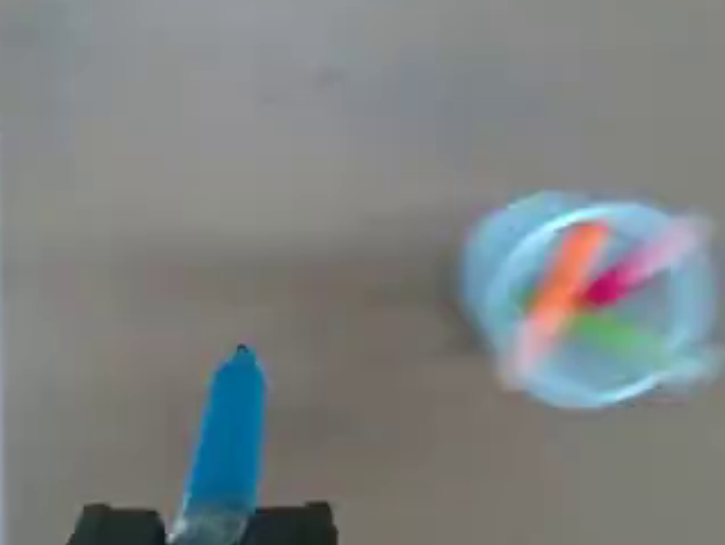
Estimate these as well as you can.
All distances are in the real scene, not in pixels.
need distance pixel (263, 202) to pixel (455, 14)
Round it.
14 cm

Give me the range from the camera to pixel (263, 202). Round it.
47 cm

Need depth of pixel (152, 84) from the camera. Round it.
45 cm

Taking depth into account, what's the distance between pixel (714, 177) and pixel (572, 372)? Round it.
15 cm

